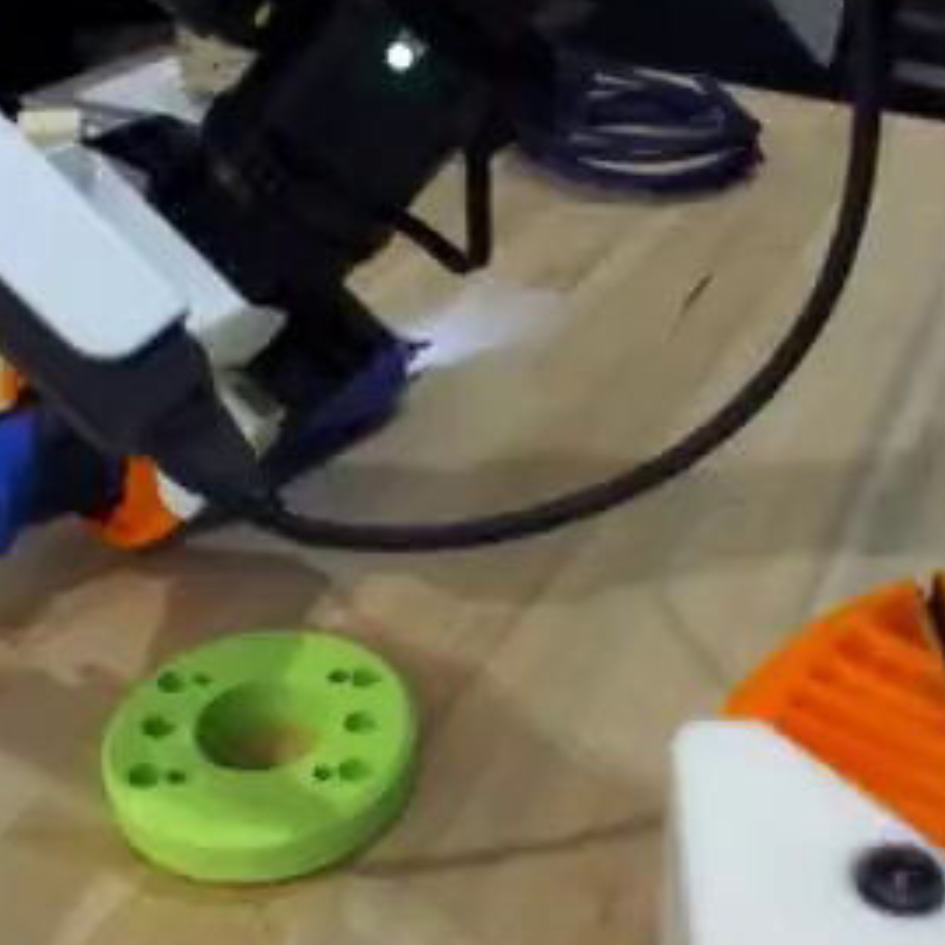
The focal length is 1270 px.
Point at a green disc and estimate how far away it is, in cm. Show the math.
Pixel: (264, 729)
Endpoints: (103, 759), (411, 759)
Size in pixels = 411 − 103 = 308 px
Physical size ≈ 8.6 cm
Distance = focal length × physical size ÷ size in pixels = 1270 × 8.6 ÷ 308 = 35.5 cm
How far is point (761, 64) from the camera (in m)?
1.837
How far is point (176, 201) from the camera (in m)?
0.361
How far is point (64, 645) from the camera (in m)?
0.422
